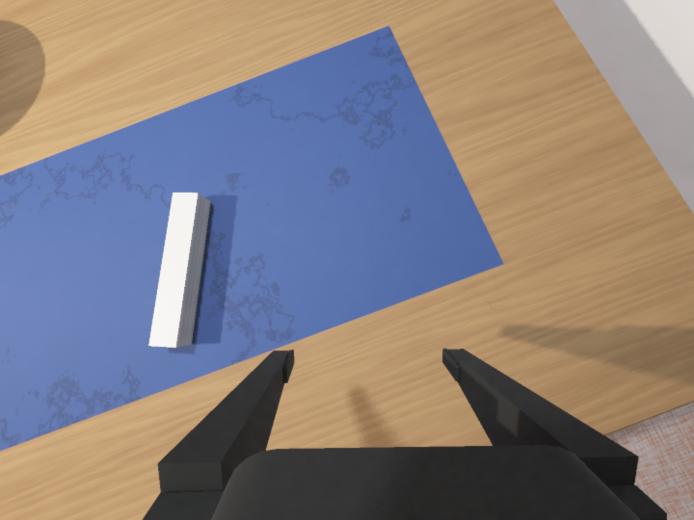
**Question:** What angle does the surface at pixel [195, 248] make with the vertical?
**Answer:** approx. 1°

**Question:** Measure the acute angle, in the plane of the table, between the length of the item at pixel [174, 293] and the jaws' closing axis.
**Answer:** approx. 87°

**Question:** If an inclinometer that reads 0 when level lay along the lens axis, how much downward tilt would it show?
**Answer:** approx. 79°

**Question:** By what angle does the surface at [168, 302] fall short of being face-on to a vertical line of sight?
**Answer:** approx. 0°

